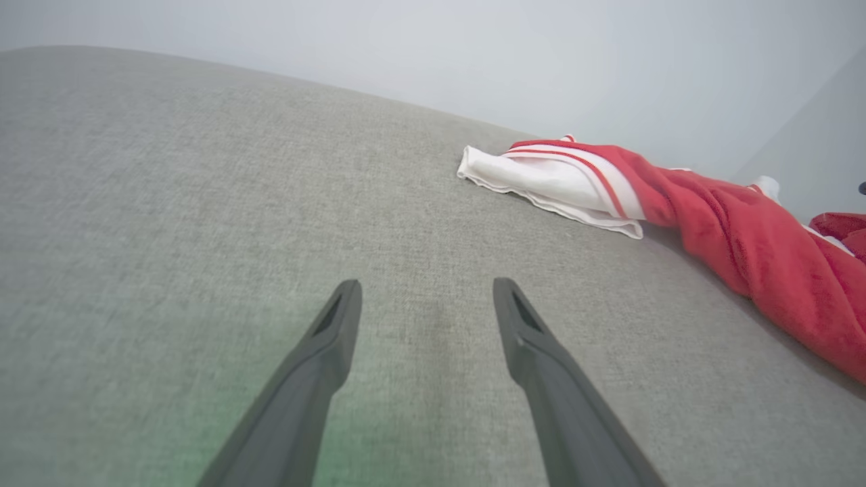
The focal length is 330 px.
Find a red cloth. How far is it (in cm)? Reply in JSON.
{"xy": [801, 279], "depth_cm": 18.0}
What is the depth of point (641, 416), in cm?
13.9
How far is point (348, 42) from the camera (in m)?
0.411
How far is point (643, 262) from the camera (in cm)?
21.0
